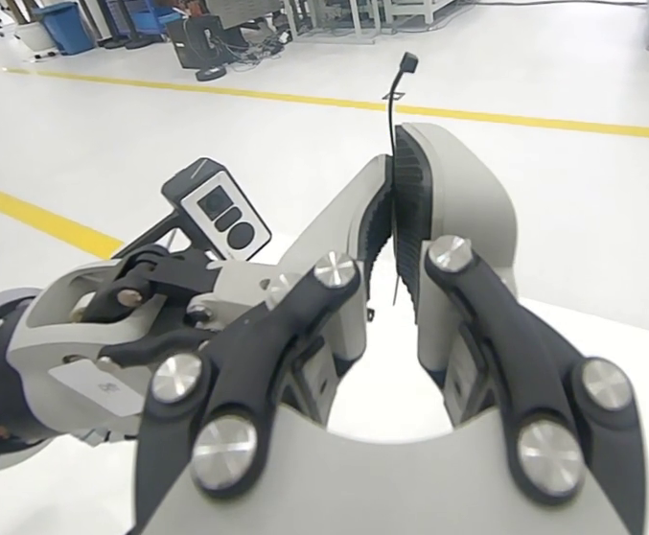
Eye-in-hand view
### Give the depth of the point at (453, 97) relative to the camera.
From the viewpoint of this photo, the point at (453, 97) is 233.8 centimetres away.

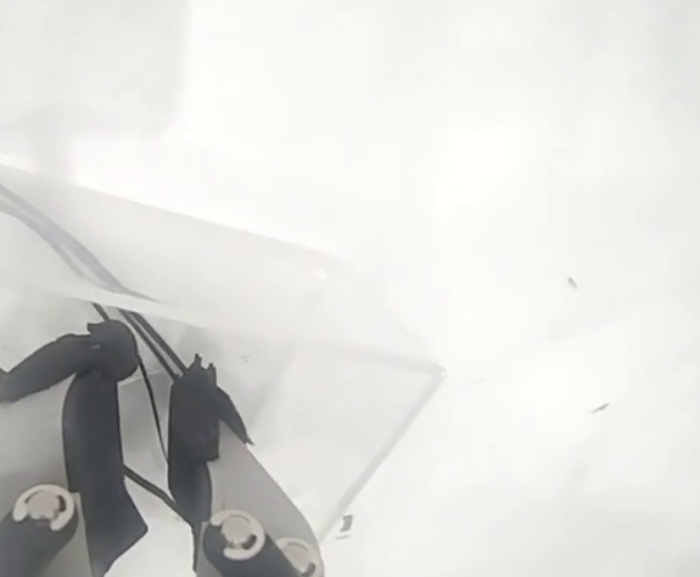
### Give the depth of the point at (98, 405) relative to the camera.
From the viewpoint of this photo, the point at (98, 405) is 10.2 centimetres away.

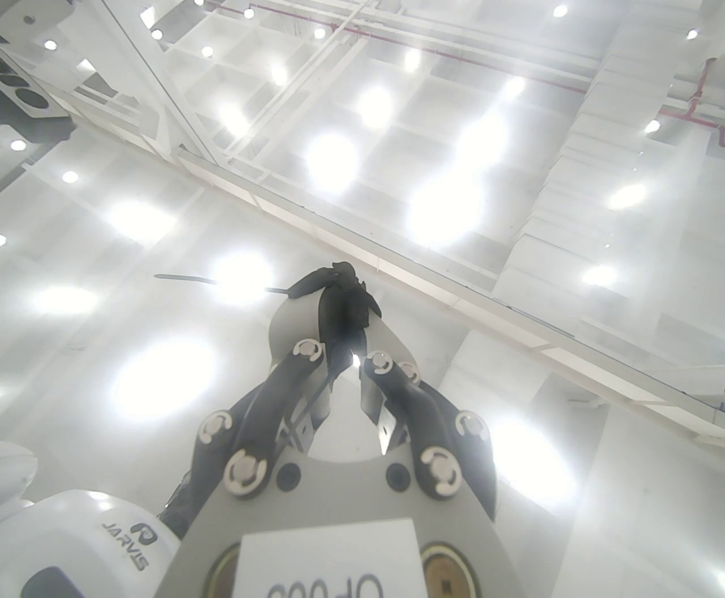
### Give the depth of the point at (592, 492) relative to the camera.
From the viewpoint of this photo, the point at (592, 492) is 255.3 centimetres away.

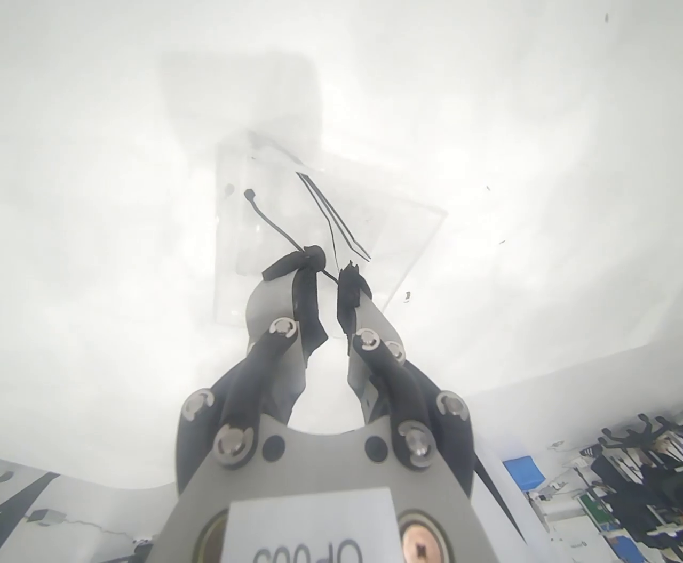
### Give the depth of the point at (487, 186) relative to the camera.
From the viewpoint of this photo, the point at (487, 186) is 14.8 centimetres away.

